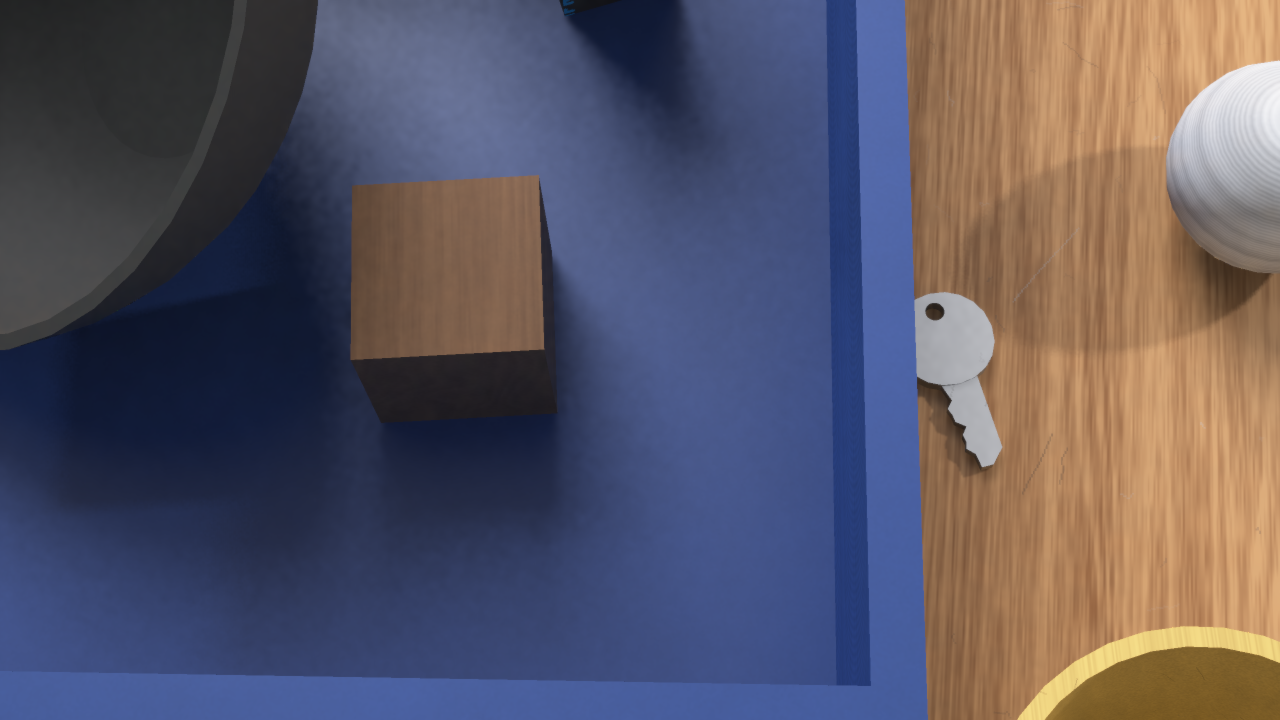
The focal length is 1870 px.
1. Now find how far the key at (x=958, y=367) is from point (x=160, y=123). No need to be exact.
Approximately 175 mm
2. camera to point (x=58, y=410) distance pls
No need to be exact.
Approximately 387 mm
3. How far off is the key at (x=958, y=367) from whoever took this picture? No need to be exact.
Approximately 384 mm
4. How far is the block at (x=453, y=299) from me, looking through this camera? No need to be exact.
Approximately 353 mm
